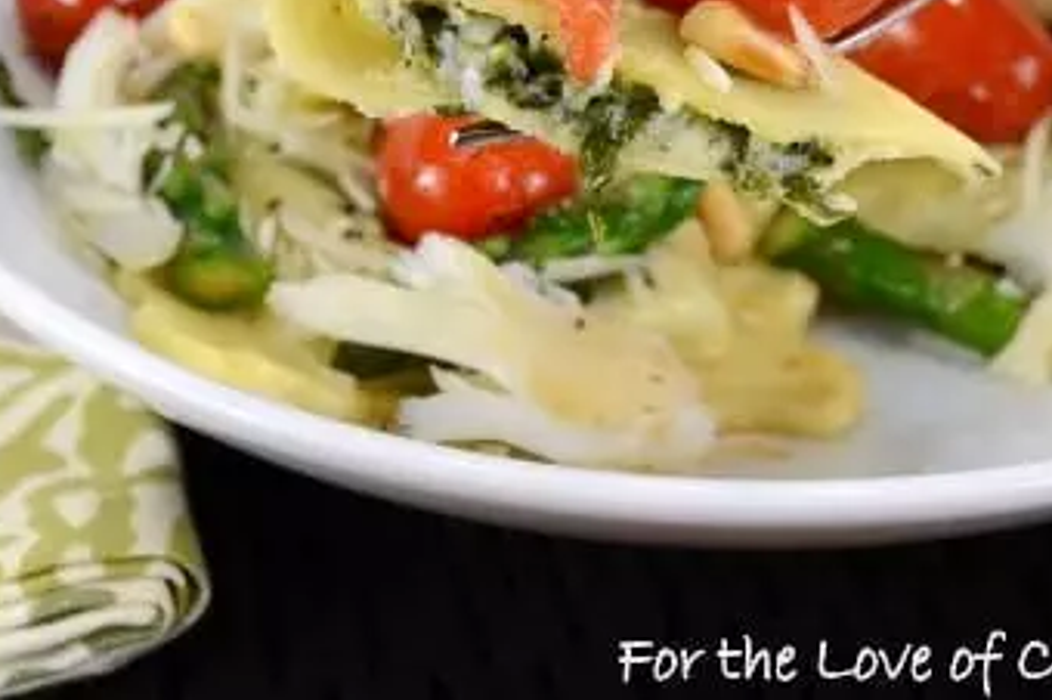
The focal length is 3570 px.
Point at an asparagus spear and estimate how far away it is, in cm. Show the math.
Location: (898, 280)
Edge pixels: (762, 233), (1019, 323)
Size in pixels = sqrt((1019 - 762)^2 + (323 - 233)^2) = 272 px
Real size ≈ 2.2 cm
Depth = focal length * real size / size in pixels = 3570 * 2.2 / 272 = 28.9 cm
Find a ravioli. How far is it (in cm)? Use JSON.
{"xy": [645, 63], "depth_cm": 24.8}
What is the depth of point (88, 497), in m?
0.27
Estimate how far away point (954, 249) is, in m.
0.30
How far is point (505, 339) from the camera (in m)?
0.27
